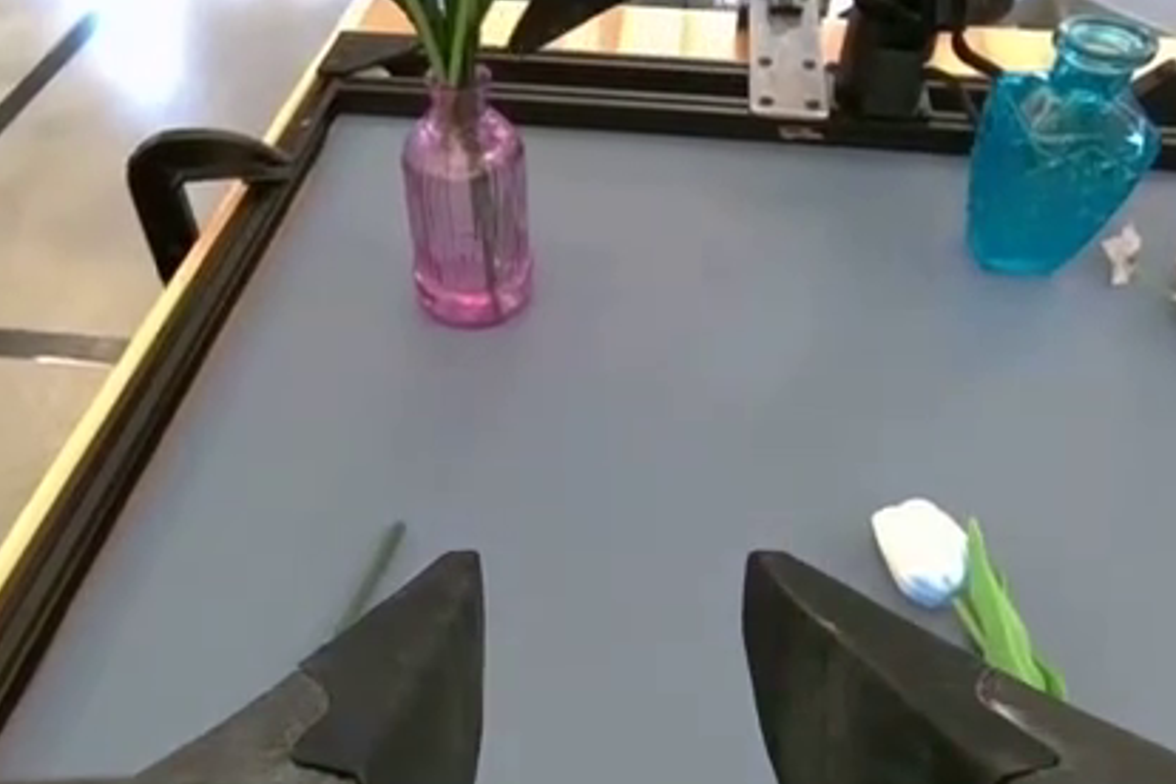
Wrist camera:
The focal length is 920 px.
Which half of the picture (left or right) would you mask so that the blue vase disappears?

right

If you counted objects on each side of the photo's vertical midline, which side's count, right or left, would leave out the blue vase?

left

